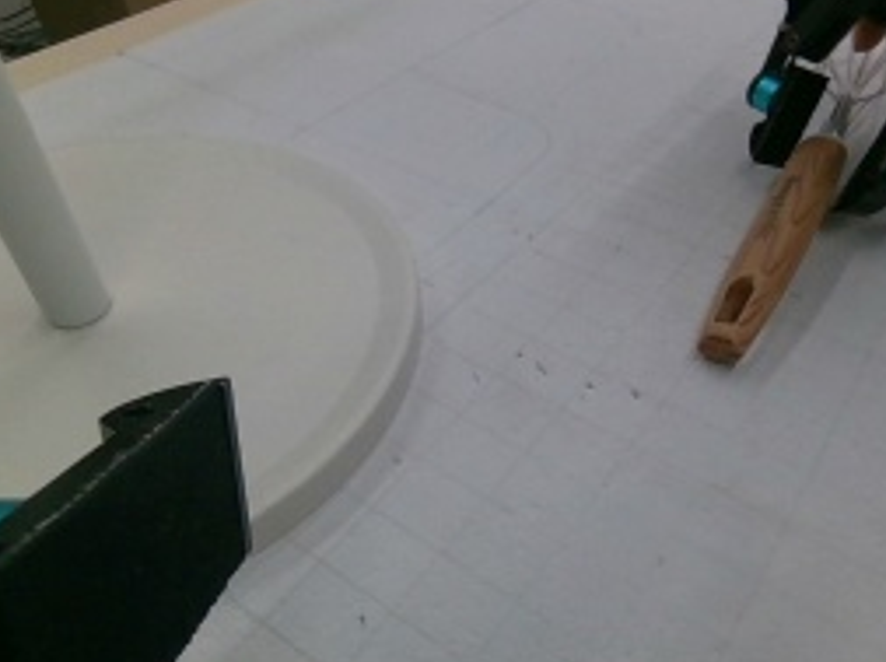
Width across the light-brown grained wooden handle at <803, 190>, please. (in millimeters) 19 millimeters
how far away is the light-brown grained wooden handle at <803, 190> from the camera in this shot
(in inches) 11.2 inches
